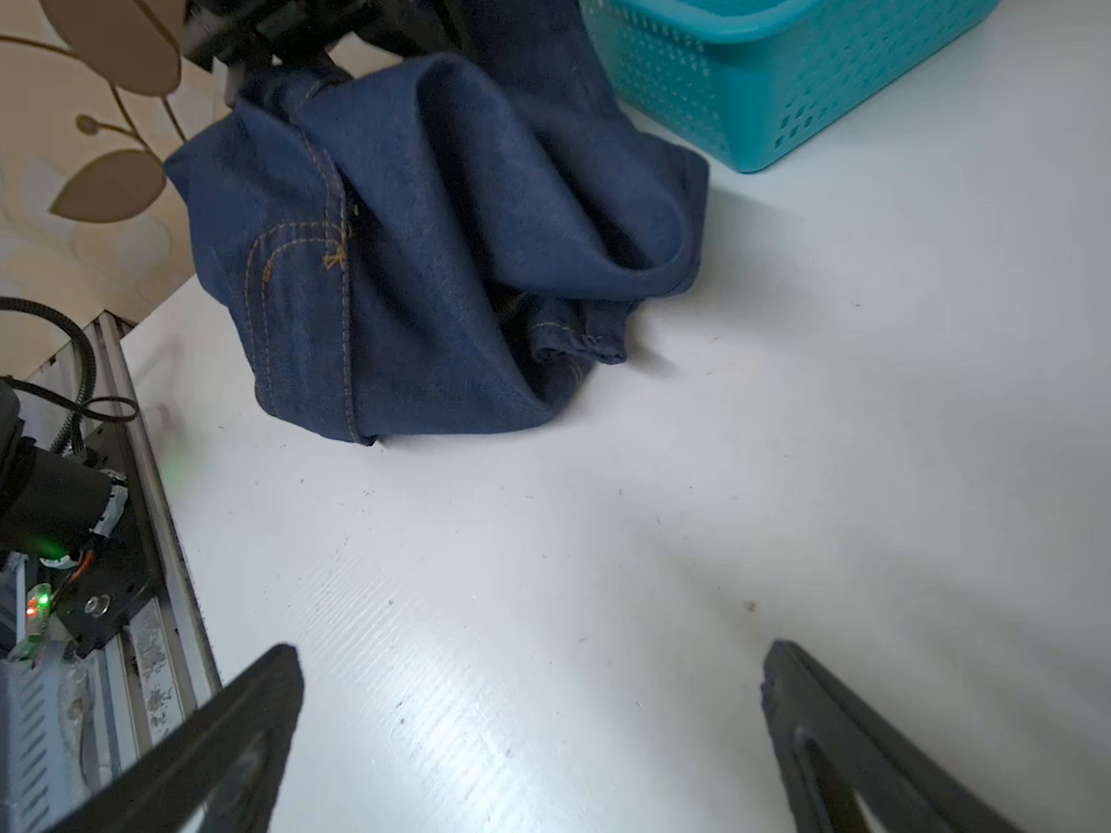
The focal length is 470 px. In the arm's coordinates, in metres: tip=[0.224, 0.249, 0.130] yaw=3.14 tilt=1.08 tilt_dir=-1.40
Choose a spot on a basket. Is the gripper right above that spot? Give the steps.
Basket: at (746, 73)
Spot straight below the gripper: (619, 703)
Offset right in the image ≈ 0.107 m
Offset up in the image ≈ 0.258 m
Image right, in the arm's axes = (cos(yaw), sin(yaw)) = (cos(3.14), sin(3.14)) = (-1.000, 0.002)
Image up, in the arm's axes = (-sin(yaw), cos(yaw)) = (-0.002, -1.000)
Move = offset right × image right + offset up × image up = 0.107 × (-1.000, 0.002) + 0.258 × (-0.002, -1.000) = (-0.108, -0.258) m
New position = tip + move = (0.224, 0.249) + (-0.108, -0.258) = (0.116, -0.009) m
Distance to move = √((-0.108)² + (-0.258)²) = 0.280 m
Lined up (within 0.02 m)? 0.280 ≥ 0.02, so no
